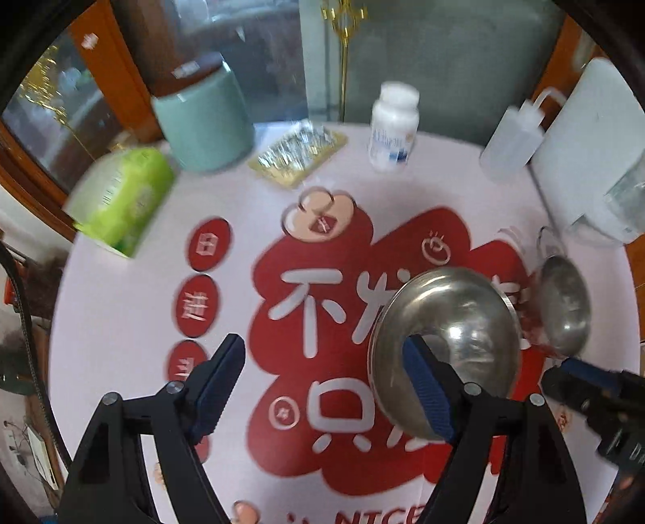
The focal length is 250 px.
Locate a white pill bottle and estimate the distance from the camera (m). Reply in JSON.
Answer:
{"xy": [393, 129], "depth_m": 0.211}

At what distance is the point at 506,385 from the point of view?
0.132 meters

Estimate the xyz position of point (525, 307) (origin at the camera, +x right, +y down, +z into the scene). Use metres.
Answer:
(0.207, 0.034, 0.186)

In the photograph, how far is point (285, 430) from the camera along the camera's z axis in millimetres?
181

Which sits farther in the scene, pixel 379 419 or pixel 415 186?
pixel 415 186

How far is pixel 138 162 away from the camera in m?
0.221

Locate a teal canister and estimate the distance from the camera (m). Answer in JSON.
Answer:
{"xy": [201, 120], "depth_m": 0.207}

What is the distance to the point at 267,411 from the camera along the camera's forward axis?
0.187m

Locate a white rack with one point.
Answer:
(596,161)

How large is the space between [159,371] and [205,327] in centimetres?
7.3

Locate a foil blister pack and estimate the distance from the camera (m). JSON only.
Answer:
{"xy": [298, 153], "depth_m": 0.278}

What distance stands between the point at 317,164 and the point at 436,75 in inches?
8.99

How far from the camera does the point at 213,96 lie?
0.192m

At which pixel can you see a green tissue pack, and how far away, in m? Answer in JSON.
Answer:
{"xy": [120, 198], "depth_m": 0.210}

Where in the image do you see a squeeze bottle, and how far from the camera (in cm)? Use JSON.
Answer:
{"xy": [512, 136], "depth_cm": 20.2}

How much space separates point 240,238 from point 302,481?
0.806 ft

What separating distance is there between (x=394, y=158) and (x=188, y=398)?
278mm

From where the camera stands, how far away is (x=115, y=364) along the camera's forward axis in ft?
0.646

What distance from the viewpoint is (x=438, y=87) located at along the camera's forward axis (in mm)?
256

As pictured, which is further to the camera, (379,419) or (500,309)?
(379,419)

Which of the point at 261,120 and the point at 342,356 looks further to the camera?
the point at 261,120

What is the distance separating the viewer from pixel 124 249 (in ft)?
0.757

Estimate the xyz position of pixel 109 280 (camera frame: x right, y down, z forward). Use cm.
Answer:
(-27.3, 1.0, 23.3)
